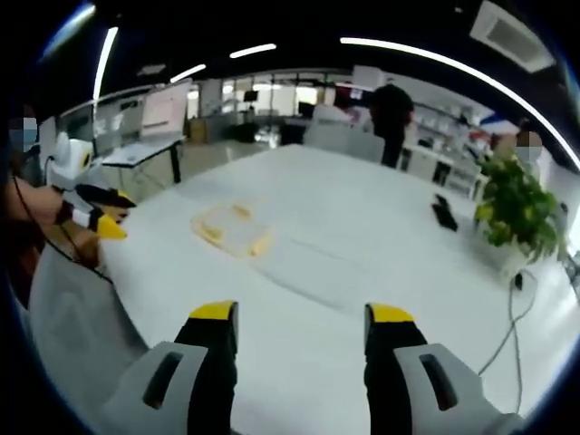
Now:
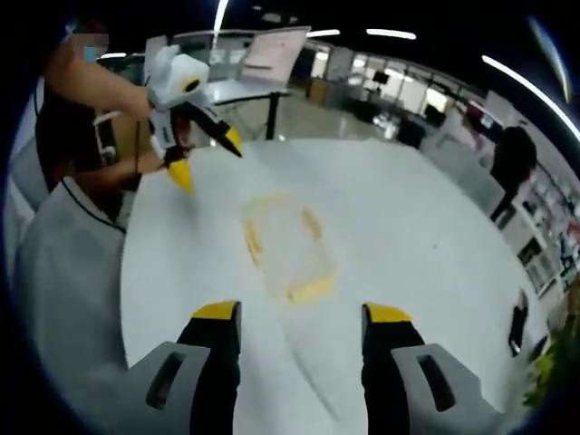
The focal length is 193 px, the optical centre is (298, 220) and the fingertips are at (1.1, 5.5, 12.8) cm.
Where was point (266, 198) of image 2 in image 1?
[203, 213]
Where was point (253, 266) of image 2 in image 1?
[217, 249]
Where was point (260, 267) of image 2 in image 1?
[223, 248]
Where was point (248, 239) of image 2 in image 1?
[206, 235]
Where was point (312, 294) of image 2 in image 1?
[263, 247]
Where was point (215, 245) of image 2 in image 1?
[183, 251]
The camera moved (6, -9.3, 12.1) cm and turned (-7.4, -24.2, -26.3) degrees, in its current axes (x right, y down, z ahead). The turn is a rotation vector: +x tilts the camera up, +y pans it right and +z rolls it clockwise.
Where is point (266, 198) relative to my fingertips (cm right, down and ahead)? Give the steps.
In image 1: (203, 213)
Lens distortion: too large to triangulate
Estimated depth ≈ 36.1 cm
Right of the camera = (x - centre x) * depth / focal length = (266 - 298) * 36.1 / 193 = -6.0 cm
Down from the camera = (y - centre y) * depth / focal length = (198 - 220) * 36.1 / 193 = -4.1 cm
From the fingertips = (right, down, depth) - fingertips = (-6.0, -4.1, 36.1) - (1.1, 5.5, 12.8) = (-7.1, -9.6, 23.3) cm
If I closed now, would that point be between the fingertips? no
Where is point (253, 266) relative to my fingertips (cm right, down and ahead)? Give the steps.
In image 1: (217, 249)
Lens distortion: small
Without the rotation = (217, 249) rotated by (7.4, 24.2, 26.3) degrees = (302, 205)
Shift in y = 205 - 266 = -61 px
Pixels from centre = 205 - 220 = -15 px
Depth = (focal length * move down - pixels from centre * move ahead) / shift = (193 * (-9.3) - (-15) * 12.1) / (-61) = (-1794.9 - (-181.5)) / (-61) = -1613.4 / (-61) = 26.4 cm
Right of the camera ≈ -6.4 cm
Down from the camera ≈ 6.6 cm
From the fingertips = (right, down, depth) - fingertips = (-6.4, 6.6, 26.4) - (1.1, 5.5, 12.8) = (-7.5, 1.1, 13.6) cm
If I closed now, would that point be between the fingertips? no
